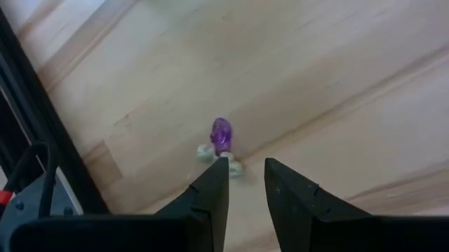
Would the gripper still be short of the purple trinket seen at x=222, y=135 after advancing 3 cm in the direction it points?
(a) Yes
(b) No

a

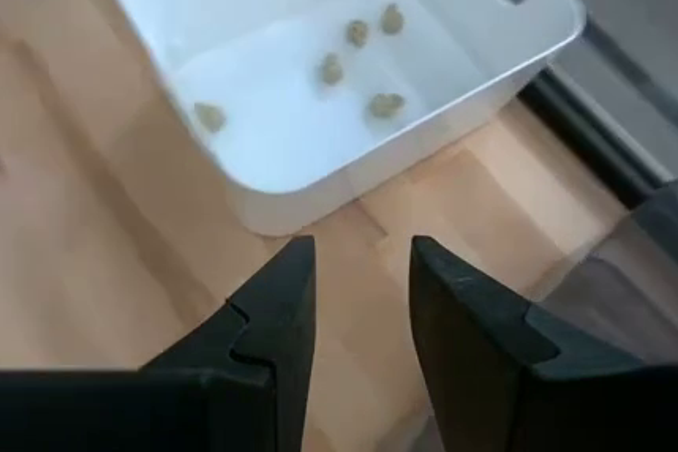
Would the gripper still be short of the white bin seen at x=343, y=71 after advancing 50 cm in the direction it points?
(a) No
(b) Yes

a

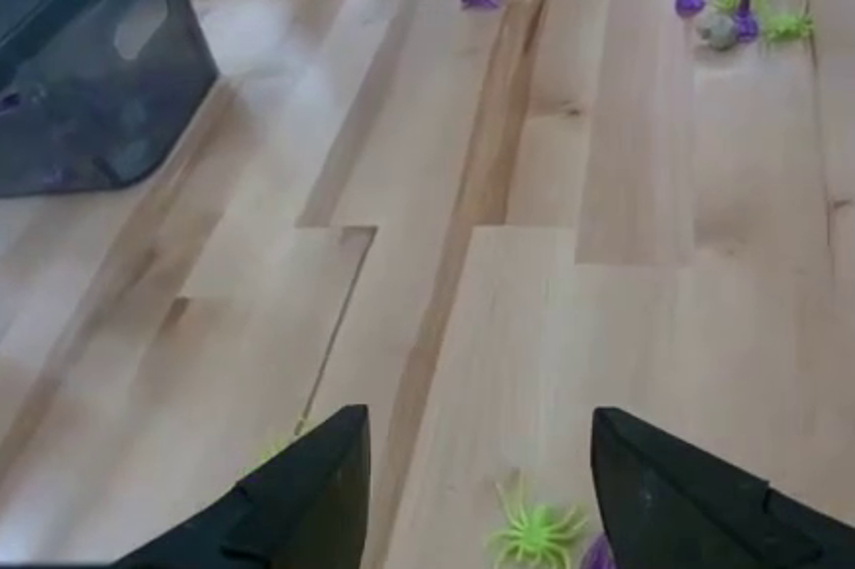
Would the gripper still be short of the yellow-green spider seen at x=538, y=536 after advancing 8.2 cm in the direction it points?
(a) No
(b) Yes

a

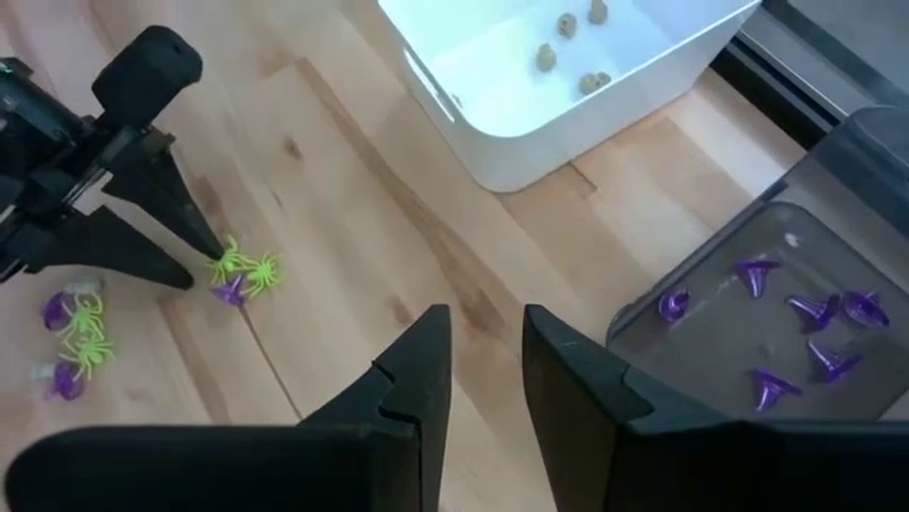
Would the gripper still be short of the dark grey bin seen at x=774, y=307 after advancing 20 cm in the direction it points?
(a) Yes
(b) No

b

